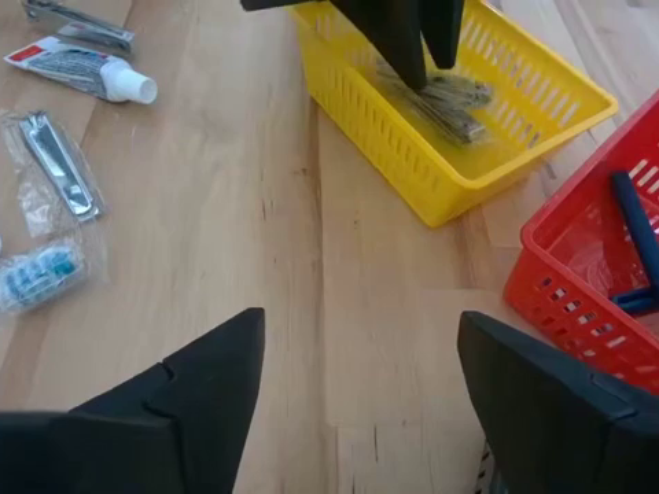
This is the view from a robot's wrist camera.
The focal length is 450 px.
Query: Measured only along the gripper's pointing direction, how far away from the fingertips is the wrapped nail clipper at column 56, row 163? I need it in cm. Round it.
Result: 14
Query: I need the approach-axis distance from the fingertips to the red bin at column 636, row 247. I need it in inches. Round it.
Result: 5
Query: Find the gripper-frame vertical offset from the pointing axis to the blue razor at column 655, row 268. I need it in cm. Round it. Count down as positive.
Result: 3
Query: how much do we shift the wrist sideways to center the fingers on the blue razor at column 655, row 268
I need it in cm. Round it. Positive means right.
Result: 15
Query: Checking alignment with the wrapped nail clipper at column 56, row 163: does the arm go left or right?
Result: left
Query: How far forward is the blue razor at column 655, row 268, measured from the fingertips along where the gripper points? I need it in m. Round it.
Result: 0.11
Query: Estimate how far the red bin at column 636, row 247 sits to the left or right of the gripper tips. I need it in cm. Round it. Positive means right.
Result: 15
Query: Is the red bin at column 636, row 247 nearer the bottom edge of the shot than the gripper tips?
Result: no
